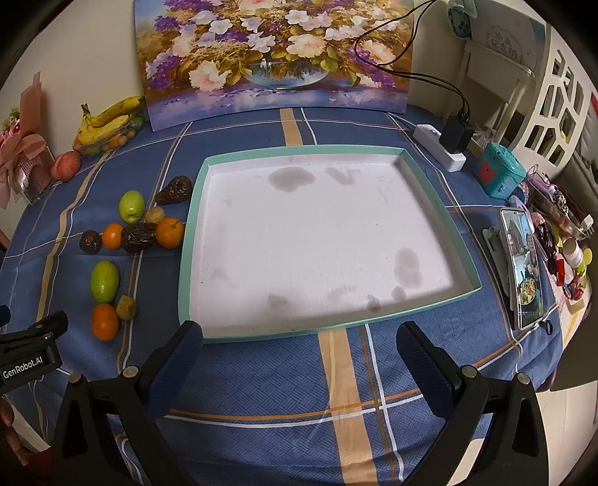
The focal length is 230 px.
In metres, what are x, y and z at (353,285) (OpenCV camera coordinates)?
(0.052, 0.027, 0.212)

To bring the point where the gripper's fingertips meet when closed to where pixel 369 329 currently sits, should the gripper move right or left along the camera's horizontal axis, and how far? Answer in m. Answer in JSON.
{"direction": "right", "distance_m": 0.064}

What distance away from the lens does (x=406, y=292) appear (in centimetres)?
20.9

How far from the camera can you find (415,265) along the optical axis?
224mm

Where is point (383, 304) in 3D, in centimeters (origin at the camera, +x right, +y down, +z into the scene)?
(8.1, 4.5, 20.4)

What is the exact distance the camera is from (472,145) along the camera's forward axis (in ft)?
1.29

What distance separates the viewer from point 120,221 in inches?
9.86

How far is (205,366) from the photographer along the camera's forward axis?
0.563 ft

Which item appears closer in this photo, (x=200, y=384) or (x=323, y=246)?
(x=200, y=384)

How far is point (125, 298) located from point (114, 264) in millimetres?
51

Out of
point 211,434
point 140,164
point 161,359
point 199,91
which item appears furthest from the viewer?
point 199,91

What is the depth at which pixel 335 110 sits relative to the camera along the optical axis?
0.41m

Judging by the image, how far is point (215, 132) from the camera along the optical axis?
0.35 meters

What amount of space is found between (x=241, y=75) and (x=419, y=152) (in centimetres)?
36.9

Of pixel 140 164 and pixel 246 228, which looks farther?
pixel 140 164

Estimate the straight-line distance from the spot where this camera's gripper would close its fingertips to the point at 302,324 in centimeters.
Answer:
6.9

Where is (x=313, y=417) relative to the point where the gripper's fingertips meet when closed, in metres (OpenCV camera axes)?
(0.011, 0.092, 0.022)

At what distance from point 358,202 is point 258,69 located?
0.34 m

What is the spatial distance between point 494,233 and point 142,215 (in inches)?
19.40

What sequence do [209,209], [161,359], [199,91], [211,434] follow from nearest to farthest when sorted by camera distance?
[161,359], [211,434], [209,209], [199,91]

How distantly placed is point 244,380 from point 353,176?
10.73 inches

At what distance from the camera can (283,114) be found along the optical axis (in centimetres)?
38.6

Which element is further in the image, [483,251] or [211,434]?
[483,251]

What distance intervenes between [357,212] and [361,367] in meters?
0.17

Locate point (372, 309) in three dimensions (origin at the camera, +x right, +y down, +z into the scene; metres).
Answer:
(0.069, 0.049, 0.201)

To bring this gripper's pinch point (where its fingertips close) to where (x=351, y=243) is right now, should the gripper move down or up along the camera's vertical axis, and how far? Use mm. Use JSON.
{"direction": "up", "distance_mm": 50}

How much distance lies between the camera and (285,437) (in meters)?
0.14
